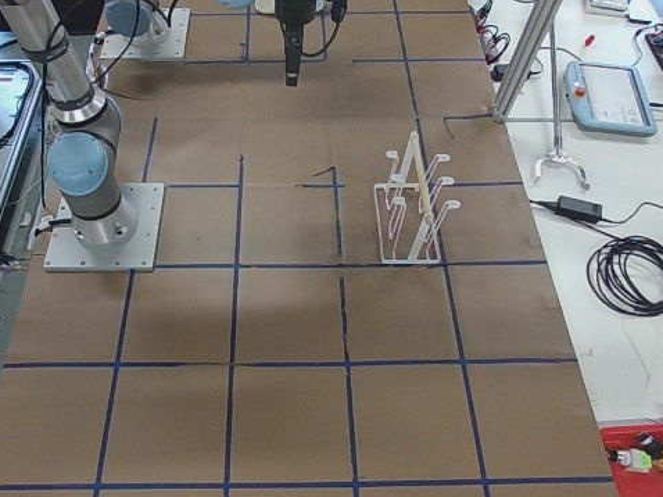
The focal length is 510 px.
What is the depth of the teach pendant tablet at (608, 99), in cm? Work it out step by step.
Endpoints: (566, 99), (649, 99)
Real span: about 24.0 cm
Span in pixels = 649 - 566 = 83 px
Distance from the camera = focal length * real span / span in pixels = 510 * 24.0 / 83 = 147.5 cm
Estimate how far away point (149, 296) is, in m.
1.14
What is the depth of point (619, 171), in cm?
141.0
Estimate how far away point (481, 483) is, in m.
0.94
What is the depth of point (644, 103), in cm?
149.1
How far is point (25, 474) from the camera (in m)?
0.95
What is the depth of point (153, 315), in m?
1.12
